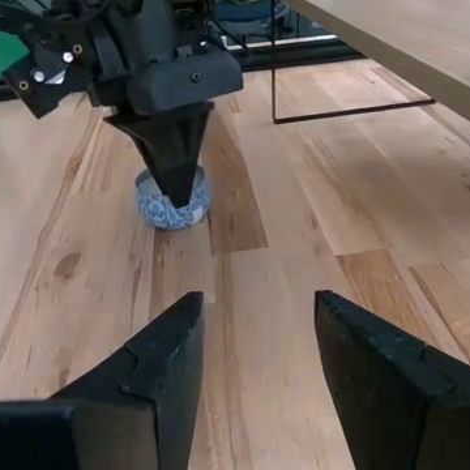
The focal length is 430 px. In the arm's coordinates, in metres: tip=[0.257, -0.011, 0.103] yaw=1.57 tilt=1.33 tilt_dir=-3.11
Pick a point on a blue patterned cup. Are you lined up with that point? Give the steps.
Blue patterned cup: at (167, 217)
Going straight down, the gripper lands: below the image
Offset right in the image ≈ -0.069 m
Offset up in the image ≈ 0.203 m
Image right, in the arm's axes = (cos(yaw), sin(yaw)) = (cos(1.57), sin(1.57)) = (0.001, 1.000)
Image up, in the arm's axes = (-sin(yaw), cos(yaw)) = (-1.000, 0.001)
Move = offset right × image right + offset up × image up = -0.069 × (0.001, 1.000) + 0.203 × (-1.000, 0.001) = (-0.203, -0.069) m
Goal = tip + move = (0.257, -0.011) + (-0.203, -0.069) = (0.054, -0.080) m
Distance to move = √((-0.203)² + (-0.069)²) = 0.214 m
Lined up (within 0.02 m)? 0.214 ≥ 0.02, so no
